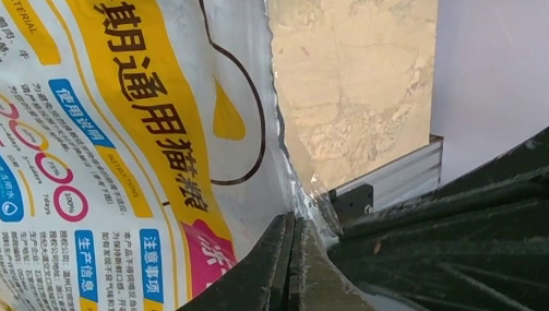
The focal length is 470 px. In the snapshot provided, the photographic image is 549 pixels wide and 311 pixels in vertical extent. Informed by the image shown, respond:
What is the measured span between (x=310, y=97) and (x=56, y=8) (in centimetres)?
41.5

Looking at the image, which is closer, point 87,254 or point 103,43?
point 103,43

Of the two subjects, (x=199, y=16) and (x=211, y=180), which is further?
(x=211, y=180)

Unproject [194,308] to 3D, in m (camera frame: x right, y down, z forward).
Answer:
(-0.013, 0.026, 0.081)

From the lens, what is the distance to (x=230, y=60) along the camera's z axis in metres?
0.14

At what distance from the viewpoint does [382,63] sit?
63.5cm

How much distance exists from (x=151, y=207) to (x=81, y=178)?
1.34 inches

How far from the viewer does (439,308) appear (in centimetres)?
15.1

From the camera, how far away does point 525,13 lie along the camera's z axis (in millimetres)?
616

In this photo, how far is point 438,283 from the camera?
14.7cm

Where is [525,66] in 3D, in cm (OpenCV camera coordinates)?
(36.0, -12.8, 63.6)

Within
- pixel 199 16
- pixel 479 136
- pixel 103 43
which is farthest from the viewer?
pixel 479 136

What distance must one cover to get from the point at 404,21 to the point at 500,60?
0.16m

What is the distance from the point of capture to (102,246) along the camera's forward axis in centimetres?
22.6

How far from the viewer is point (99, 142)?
193 millimetres

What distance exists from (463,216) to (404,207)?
0.063 ft

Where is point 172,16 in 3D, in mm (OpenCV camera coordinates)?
(-30, -42, 143)

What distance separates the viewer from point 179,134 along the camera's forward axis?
0.17 m

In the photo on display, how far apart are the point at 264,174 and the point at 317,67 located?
417mm

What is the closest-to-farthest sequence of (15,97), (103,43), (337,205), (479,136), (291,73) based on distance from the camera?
(103,43) < (15,97) < (291,73) < (337,205) < (479,136)

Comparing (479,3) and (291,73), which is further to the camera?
(479,3)

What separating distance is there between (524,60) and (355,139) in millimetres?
272

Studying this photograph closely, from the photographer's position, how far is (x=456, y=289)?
0.15 metres
